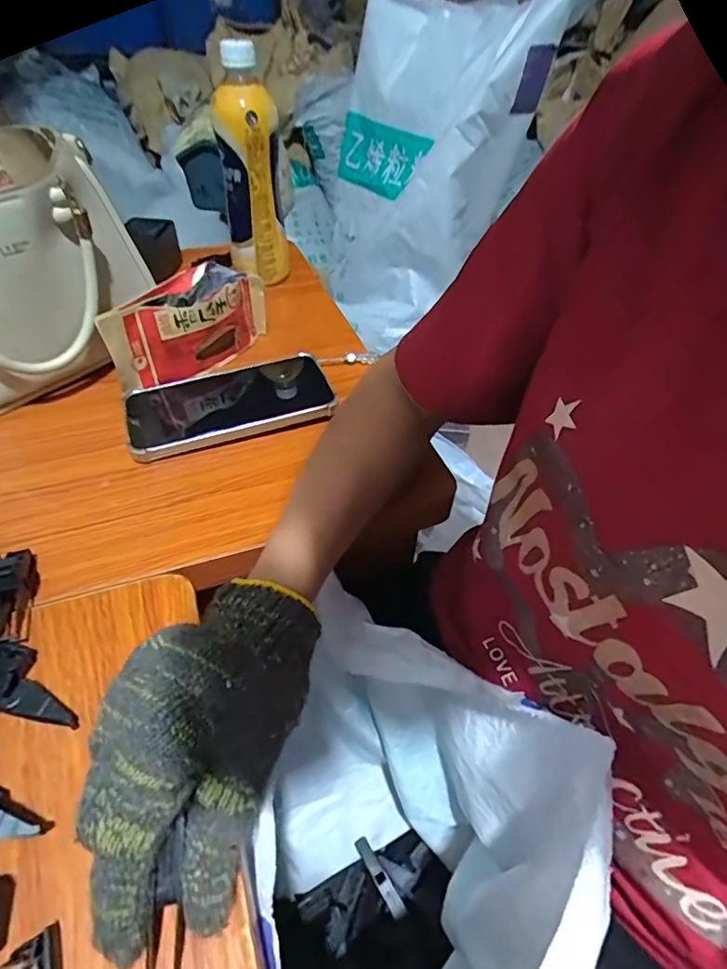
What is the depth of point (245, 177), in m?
0.523
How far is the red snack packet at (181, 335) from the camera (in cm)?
47.6
